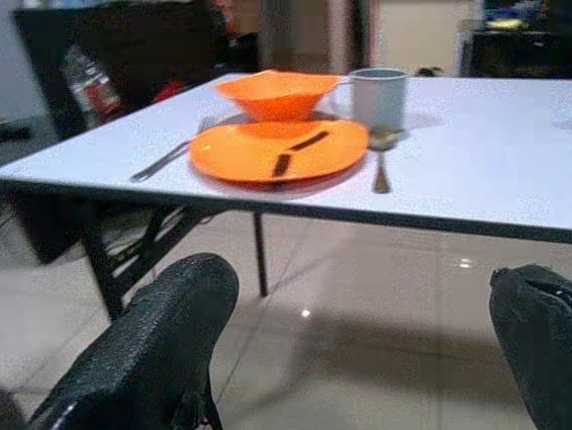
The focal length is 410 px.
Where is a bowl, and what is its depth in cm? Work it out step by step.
Pixel: (293, 96)
Edge pixels: (222, 95), (322, 95)
Size in the image = 322 - 222 = 100 px
Physical size ≈ 15.6 cm
Distance = focal length × physical size / size in the image = 410 × 15.6 / 100 = 64.0 cm
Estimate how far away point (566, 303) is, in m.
0.075
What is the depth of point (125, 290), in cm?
68.9
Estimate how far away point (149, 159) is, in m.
0.552
